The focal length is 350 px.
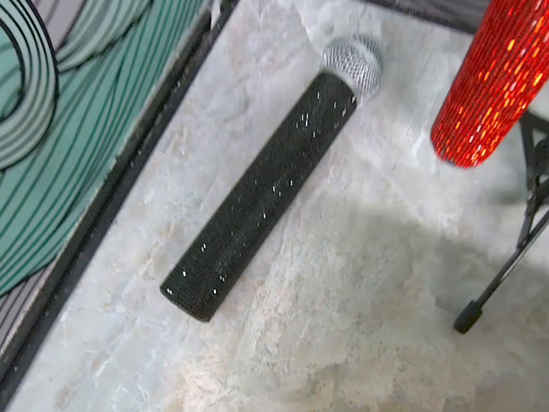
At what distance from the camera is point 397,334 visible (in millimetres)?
226

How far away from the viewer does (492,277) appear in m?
0.232

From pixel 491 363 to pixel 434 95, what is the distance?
0.656 feet

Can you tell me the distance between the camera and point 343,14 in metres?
0.338

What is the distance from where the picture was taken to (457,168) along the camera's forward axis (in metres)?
0.264

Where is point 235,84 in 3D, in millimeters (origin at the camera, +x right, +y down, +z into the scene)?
(-31, -98, 323)

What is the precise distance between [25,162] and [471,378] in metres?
0.346

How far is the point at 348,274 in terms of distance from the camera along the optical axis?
0.246 metres

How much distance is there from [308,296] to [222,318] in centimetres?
6.2

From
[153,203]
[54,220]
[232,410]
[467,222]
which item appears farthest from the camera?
[54,220]

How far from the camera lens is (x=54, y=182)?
0.312m

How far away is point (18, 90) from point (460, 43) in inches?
13.67

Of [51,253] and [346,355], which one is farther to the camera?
[51,253]

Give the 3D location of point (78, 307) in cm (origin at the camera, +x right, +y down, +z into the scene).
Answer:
(-13.8, 6.9, 26.5)

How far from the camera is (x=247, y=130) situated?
30.3 centimetres

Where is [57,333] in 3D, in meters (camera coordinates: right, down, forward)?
(-0.151, 0.085, 0.260)

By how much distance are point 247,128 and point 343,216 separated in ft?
0.352

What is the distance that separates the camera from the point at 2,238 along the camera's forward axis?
0.284m

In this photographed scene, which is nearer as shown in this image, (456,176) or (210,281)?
(210,281)

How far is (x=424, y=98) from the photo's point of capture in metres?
0.291

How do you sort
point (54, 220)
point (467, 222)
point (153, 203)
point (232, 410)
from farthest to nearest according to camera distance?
point (54, 220) → point (153, 203) → point (467, 222) → point (232, 410)

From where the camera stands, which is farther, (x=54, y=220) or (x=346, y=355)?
(x=54, y=220)

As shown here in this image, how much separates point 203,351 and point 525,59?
0.234 metres
